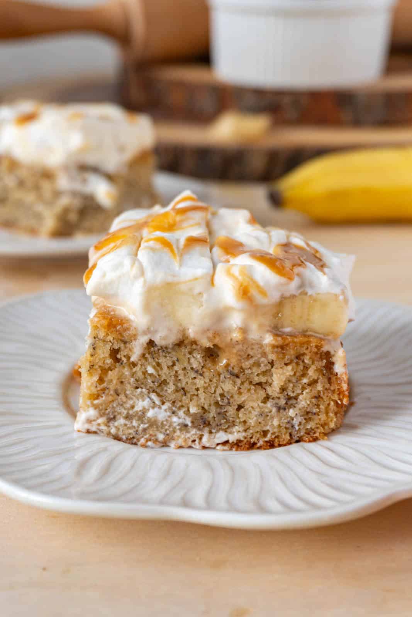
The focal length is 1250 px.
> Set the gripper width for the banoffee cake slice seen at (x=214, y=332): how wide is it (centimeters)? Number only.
6.7
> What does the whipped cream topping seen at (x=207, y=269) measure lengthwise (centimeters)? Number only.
6.8
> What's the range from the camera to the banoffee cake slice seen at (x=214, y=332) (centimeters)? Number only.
32.3
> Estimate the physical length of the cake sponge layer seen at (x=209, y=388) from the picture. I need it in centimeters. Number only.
7.0
